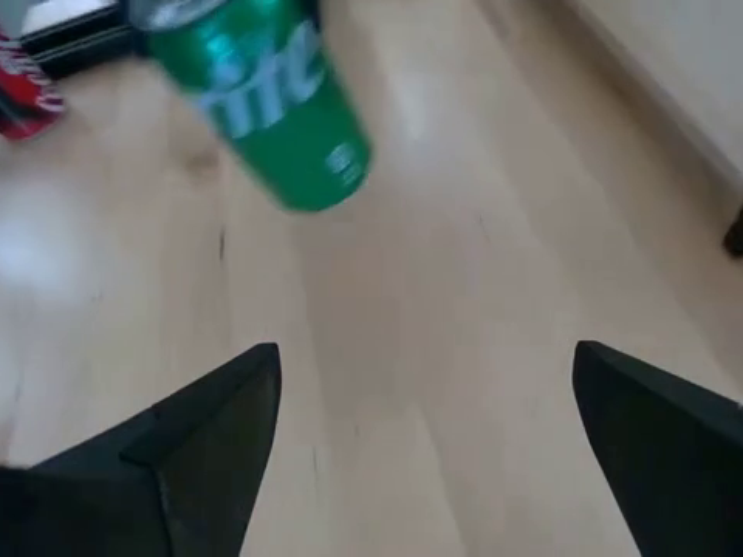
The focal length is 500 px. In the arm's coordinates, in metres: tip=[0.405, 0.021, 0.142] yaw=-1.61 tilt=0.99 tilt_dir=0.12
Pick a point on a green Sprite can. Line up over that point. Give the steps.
Green Sprite can: at (234, 47)
Going straight down, the gripper lands at: (478, 498)
Offset right in the picture: about -0.063 m
Offset up in the picture: about 0.124 m
Picture right, in the arm's axes = (cos(yaw), sin(yaw)) = (cos(-1.61), sin(-1.61)) = (-0.039, -0.999)
Picture up, in the arm's axes = (-sin(yaw), cos(yaw)) = (0.999, -0.039)
Move = offset right * picture right + offset up * picture up = -0.063 * (-0.039, -0.999) + 0.124 * (0.999, -0.039) = (0.126, 0.058) m
Goal = tip + move = (0.405, 0.021) + (0.126, 0.058) = (0.531, 0.079) m
Length of the move = sqrt(0.126^2 + 0.058^2) = 0.139 m
Lined up to begin with (within 0.02 m)? 0.139 >= 0.02, so no
